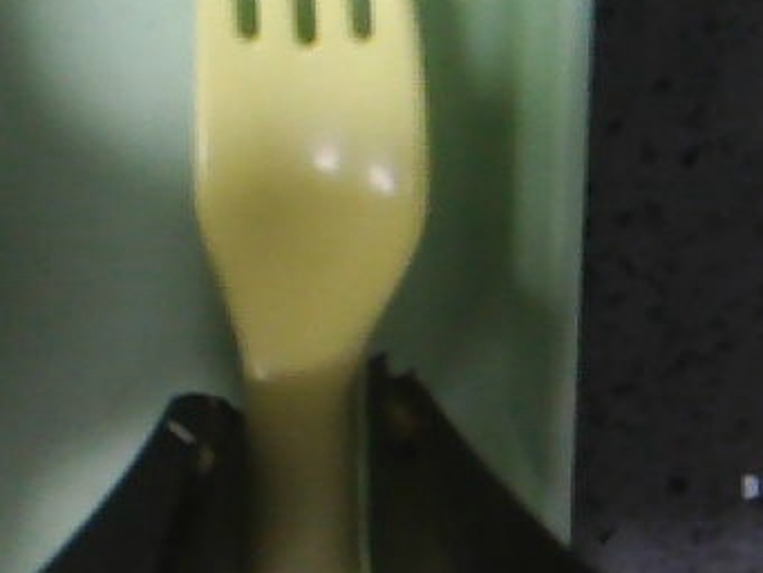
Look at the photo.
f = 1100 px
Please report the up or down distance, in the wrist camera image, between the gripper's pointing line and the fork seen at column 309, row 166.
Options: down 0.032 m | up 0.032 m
up 0.032 m
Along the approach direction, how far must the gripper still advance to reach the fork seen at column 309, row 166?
0.006 m
